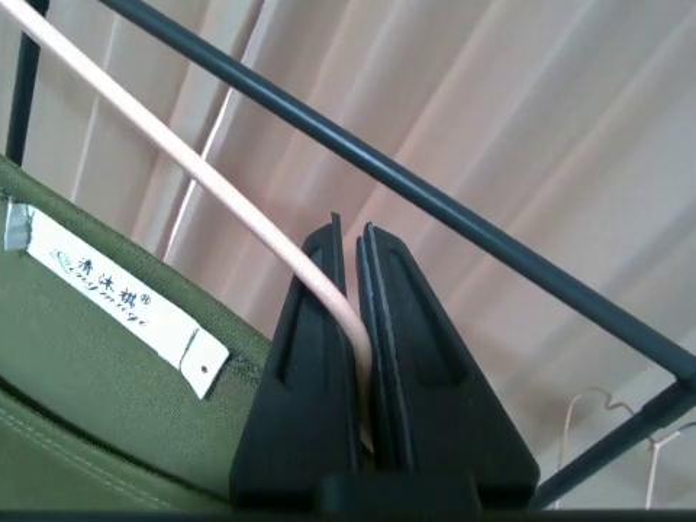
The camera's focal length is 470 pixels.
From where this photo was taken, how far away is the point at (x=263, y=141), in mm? 696 mm
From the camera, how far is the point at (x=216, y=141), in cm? 71.1 cm
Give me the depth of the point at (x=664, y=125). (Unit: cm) 54.9 cm
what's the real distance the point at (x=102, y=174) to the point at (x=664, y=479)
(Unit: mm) 1070 mm
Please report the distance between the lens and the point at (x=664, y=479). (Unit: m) 0.785 m
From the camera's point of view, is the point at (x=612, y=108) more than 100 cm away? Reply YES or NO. NO
